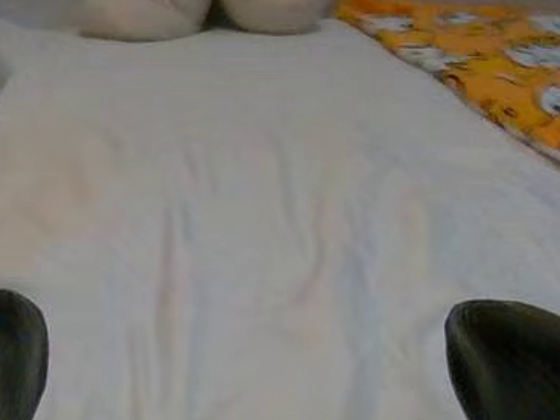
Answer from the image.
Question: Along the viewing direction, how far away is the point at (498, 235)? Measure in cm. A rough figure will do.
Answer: 40 centimeters

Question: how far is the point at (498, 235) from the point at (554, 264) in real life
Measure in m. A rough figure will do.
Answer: 0.04 meters

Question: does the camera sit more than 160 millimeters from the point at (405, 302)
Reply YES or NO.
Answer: YES

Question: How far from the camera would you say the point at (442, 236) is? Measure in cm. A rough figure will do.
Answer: 39 centimeters

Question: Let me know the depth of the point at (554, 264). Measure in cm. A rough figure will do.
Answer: 37 centimeters

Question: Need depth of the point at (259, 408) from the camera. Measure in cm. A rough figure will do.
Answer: 26 centimeters

